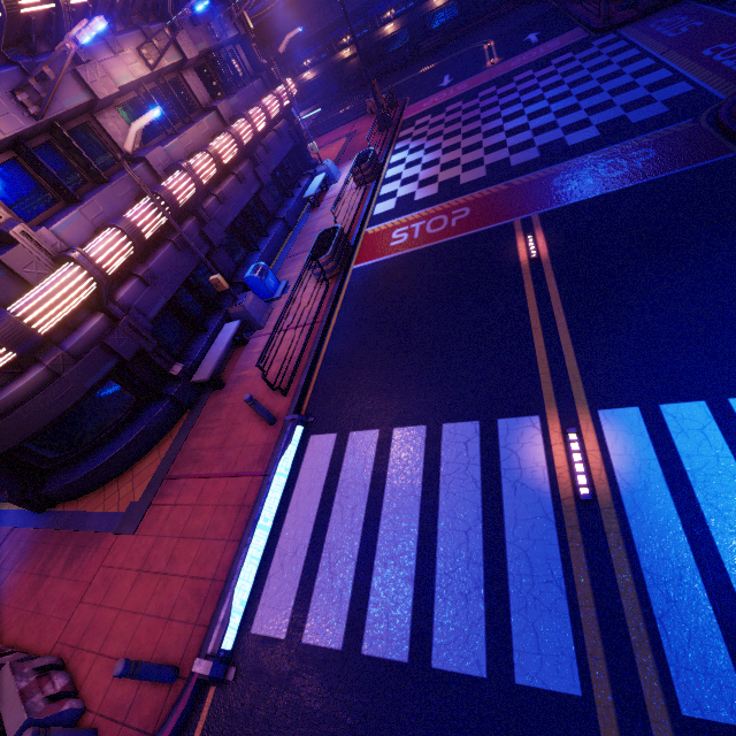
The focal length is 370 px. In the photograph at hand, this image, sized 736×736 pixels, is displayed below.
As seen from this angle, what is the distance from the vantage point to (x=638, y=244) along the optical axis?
27.0ft

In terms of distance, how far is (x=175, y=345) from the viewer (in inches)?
470

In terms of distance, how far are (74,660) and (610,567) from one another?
31.1 feet

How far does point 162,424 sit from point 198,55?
540 inches

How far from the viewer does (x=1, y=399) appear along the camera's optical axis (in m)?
8.32

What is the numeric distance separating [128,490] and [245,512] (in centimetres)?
435

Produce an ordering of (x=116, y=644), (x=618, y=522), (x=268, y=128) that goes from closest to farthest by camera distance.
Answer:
(x=618, y=522) < (x=116, y=644) < (x=268, y=128)

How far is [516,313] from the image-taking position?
27.5 feet

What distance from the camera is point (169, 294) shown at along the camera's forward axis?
1120 centimetres

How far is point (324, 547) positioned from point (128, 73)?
14.4 m

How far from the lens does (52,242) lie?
846 cm

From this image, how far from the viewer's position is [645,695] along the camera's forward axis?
396cm

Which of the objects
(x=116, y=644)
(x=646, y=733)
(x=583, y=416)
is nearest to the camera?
(x=646, y=733)

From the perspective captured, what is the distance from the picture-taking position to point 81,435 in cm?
1004

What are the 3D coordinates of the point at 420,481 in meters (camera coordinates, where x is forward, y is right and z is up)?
(6.67, 0.95, -2.05)

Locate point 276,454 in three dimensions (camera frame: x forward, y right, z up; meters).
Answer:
(8.33, -2.07, -1.96)

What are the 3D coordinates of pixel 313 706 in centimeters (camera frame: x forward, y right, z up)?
(511, -76, -471)

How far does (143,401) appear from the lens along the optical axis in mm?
10578

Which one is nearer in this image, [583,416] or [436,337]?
[583,416]

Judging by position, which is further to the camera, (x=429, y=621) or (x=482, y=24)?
(x=482, y=24)

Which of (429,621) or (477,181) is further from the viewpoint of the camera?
(477,181)

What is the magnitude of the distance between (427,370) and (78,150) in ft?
35.0

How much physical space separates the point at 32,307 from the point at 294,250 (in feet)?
32.8
